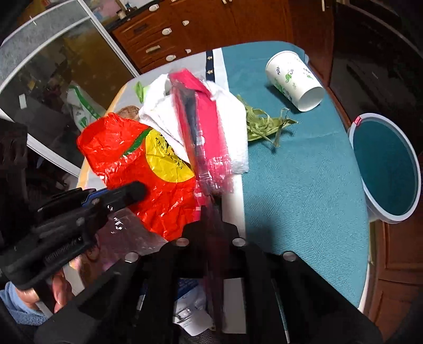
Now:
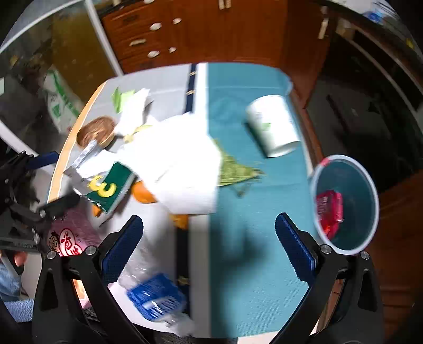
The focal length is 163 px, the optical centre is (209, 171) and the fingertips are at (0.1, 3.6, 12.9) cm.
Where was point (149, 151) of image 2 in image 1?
[172, 112]
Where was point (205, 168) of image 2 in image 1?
[231, 120]
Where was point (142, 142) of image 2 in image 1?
[165, 107]
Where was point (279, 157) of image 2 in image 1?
[309, 110]
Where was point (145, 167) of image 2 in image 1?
[170, 129]
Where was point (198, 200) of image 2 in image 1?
[229, 154]
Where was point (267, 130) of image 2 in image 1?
[290, 81]
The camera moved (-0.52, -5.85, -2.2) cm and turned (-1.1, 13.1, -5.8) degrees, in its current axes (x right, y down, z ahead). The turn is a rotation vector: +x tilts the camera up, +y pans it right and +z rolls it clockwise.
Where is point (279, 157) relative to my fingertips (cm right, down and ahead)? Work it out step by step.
In image 1: (309, 110)
Lens distortion: too large to triangulate
Estimated depth ≈ 25.1 cm
Right of the camera ≈ 11.6 cm
Down from the camera ≈ -2.3 cm
From the fingertips = (right, down, depth) - fingertips = (11.6, -2.3, 25.1) - (0.1, 3.6, 12.9) = (11.5, -5.9, 12.2) cm
Would the fingertips close on that exact spot? no
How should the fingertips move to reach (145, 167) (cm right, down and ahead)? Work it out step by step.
In image 1: (170, 129)
Lens distortion: small
Corrected for the turn = (170, 129) rotated by (1.1, -13.1, 5.8) degrees = (132, 116)
Disparity in y = 116 - 167 = -51 px
Pixels from centre = 116 - 171 = -55 px
Depth = (focal length * move down - pixels from centre * move ahead) / disparity = (163 * (-5.85) - (-55) * (-2.2)) / (-51) = (-953.55 - 121) / (-51) = -1074.55 / (-51) = 21.1 cm
Right of the camera ≈ -8.9 cm
Down from the camera ≈ -0.5 cm
From the fingertips = (right, down, depth) - fingertips = (-8.9, -0.5, 21.1) - (0.1, 3.6, 12.9) = (-9.0, -4.1, 8.2) cm
Would the fingertips close on that exact spot? no
